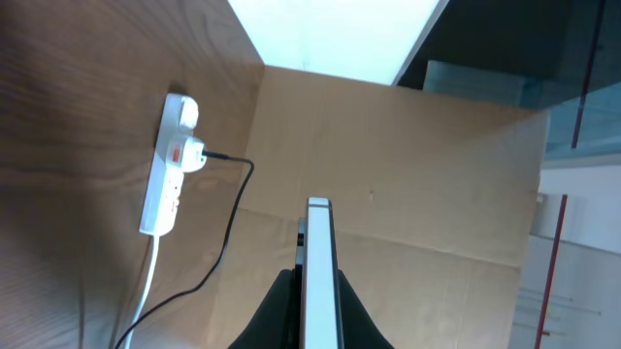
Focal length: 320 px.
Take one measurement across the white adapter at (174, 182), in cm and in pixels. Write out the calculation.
Actual size: about 20.4 cm
Opposite edges: (164, 234), (191, 99)
Size in the image = sqrt((191 - 164)^2 + (234 - 99)^2) = 138 px
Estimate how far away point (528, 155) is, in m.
0.787
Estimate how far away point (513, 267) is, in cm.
78.3
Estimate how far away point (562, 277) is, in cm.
239.1
